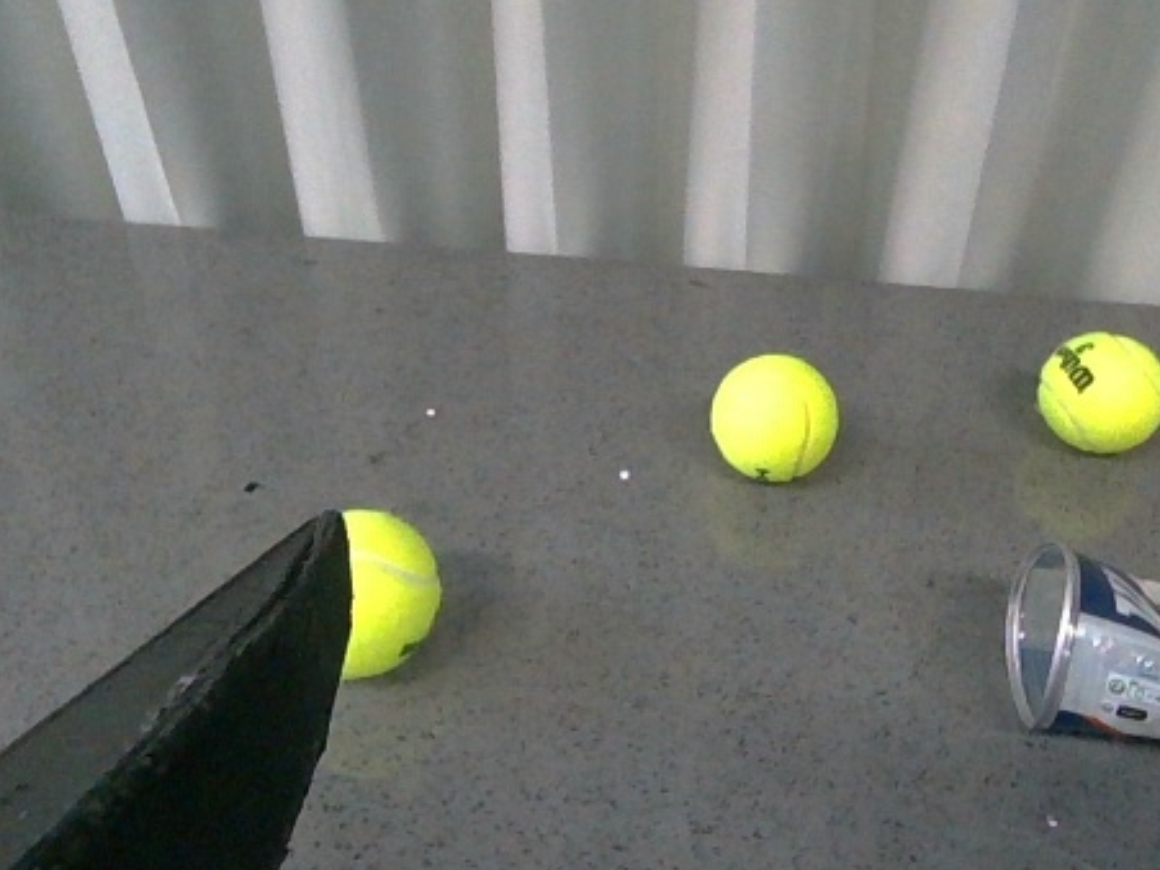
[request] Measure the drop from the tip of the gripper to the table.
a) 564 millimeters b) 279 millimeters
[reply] b
